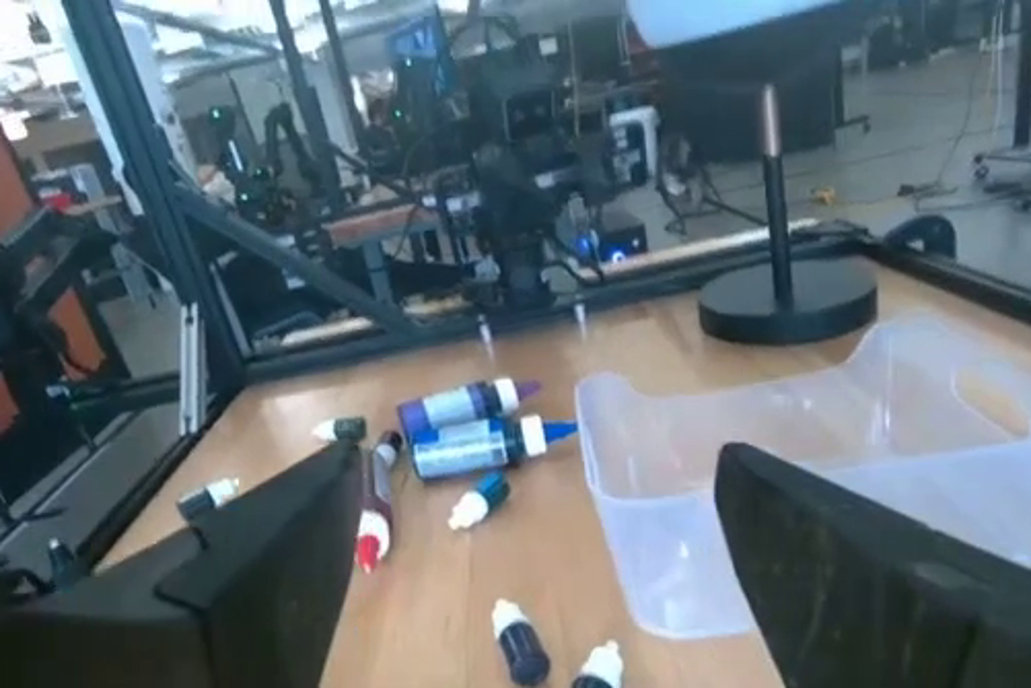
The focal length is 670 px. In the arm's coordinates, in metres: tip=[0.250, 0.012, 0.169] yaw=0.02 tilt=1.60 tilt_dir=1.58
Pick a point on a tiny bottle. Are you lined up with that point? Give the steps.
Tiny bottle: pixel (482, 497)
Where the gripper would land if it went straight down: below the image
Error right in the image: about -0.048 m
Error up in the image: about 0.281 m
Image right, in the arm's axes = (cos(yaw), sin(yaw)) = (cos(0.02), sin(0.02)) = (1.000, 0.020)
Image up, in the arm's axes = (-sin(yaw), cos(yaw)) = (-0.020, 1.000)
Move = error right * image right + error up * image up = -0.048 * (1.000, 0.020) + 0.281 * (-0.020, 1.000) = (-0.054, 0.280) m
Goal = tip + move = (0.250, 0.012) + (-0.054, 0.280) = (0.196, 0.292) m
Distance to move = sqrt((-0.054)^2 + 0.280^2) = 0.285 m
Lined up (within 0.02 m)? 0.285 >= 0.02, so no
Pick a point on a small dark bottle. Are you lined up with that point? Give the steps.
Small dark bottle: pixel (515, 635)
Where the gripper would land if it went straight down: below the image
Error right in the image: about -0.033 m
Error up in the image: about 0.155 m
Image right, in the arm's axes = (cos(yaw), sin(yaw)) = (cos(0.02), sin(0.02)) = (1.000, 0.020)
Image up, in the arm's axes = (-sin(yaw), cos(yaw)) = (-0.020, 1.000)
Move = error right * image right + error up * image up = -0.033 * (1.000, 0.020) + 0.155 * (-0.020, 1.000) = (-0.036, 0.154) m
Goal = tip + move = (0.250, 0.012) + (-0.036, 0.154) = (0.214, 0.166) m
Distance to move = sqrt((-0.036)^2 + 0.154^2) = 0.158 m
Lined up (within 0.02 m)? 0.158 >= 0.02, so no
